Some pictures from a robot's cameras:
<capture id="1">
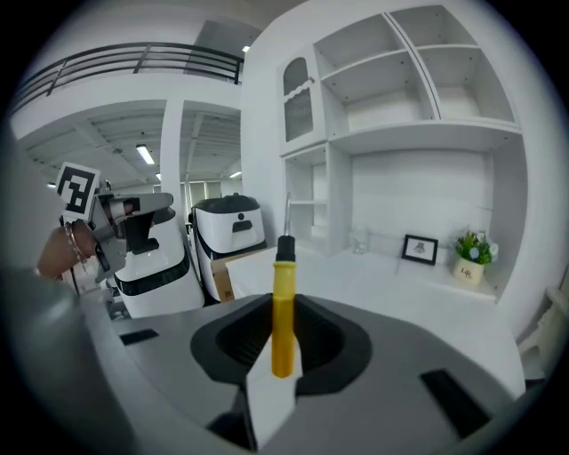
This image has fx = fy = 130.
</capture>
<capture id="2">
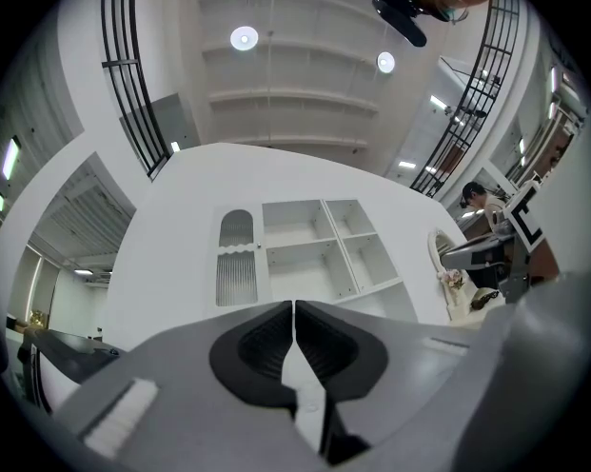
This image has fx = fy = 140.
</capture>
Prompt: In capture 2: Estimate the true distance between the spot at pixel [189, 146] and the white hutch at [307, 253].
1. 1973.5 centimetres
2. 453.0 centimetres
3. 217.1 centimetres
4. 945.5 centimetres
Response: 2

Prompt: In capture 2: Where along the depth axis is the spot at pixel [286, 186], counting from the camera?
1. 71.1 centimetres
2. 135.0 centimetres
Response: 2

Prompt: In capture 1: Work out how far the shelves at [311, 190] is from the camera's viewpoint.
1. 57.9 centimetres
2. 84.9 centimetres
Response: 2

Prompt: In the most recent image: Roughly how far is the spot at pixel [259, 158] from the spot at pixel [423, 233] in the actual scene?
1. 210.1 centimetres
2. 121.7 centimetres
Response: 1

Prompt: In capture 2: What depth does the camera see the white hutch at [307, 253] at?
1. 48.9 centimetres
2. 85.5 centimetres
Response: 2

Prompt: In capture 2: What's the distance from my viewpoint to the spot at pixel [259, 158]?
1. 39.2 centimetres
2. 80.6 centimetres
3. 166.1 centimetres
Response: 3

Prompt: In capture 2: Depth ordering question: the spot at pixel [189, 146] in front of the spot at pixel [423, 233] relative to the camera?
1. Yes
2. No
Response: 2

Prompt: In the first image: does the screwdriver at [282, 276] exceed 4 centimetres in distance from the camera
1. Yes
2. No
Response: 1

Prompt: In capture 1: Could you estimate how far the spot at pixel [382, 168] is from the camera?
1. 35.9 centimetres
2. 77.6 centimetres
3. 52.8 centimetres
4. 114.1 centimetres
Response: 3

